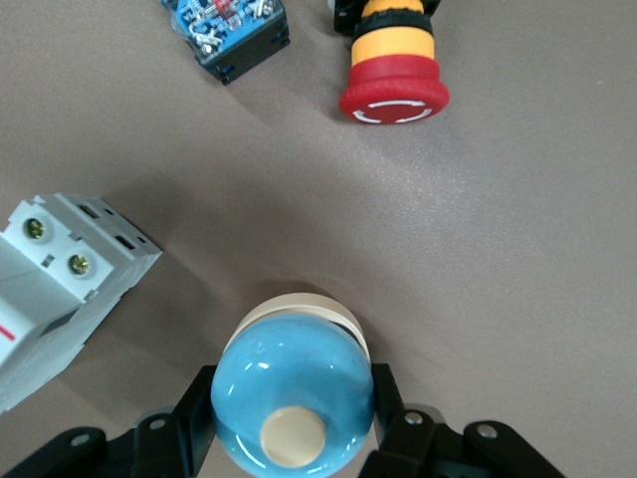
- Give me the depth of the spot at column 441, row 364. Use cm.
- 16.8 centimeters
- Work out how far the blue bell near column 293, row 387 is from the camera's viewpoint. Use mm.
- 120 millimeters
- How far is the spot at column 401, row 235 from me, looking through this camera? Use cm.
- 16.2 centimeters
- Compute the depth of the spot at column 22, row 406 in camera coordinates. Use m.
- 0.173 meters
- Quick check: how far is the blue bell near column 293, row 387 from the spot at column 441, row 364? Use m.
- 0.079 meters
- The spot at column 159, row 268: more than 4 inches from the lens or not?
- yep
